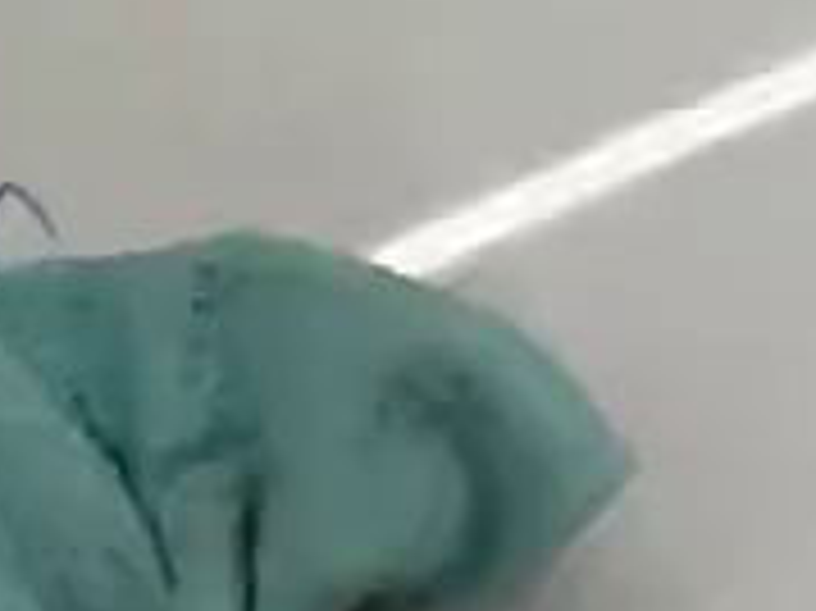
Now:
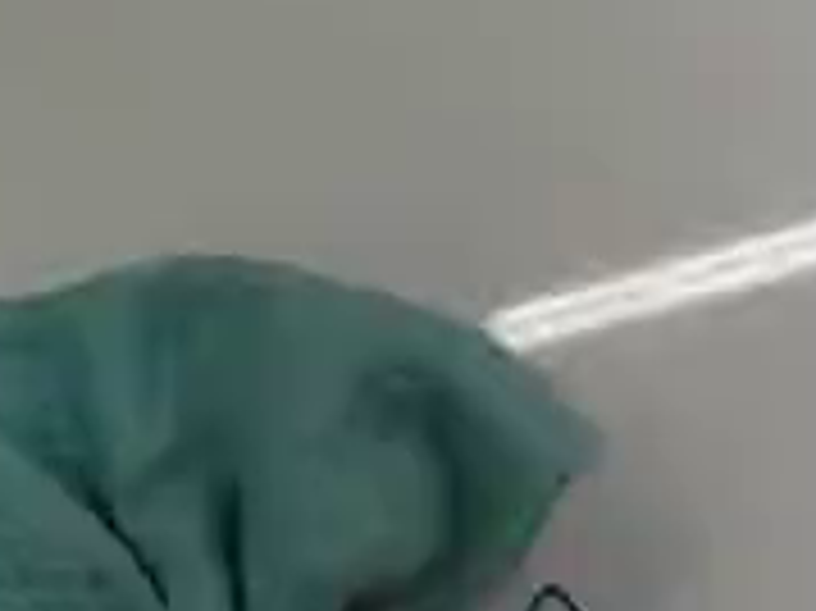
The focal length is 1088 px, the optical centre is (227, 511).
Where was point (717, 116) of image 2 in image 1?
out of view
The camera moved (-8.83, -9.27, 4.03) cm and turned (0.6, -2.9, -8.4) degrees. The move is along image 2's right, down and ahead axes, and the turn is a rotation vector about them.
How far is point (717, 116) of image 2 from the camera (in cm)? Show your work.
Match in image 1: out of view, so can't triangulate
Estimated depth: about 23.9 cm
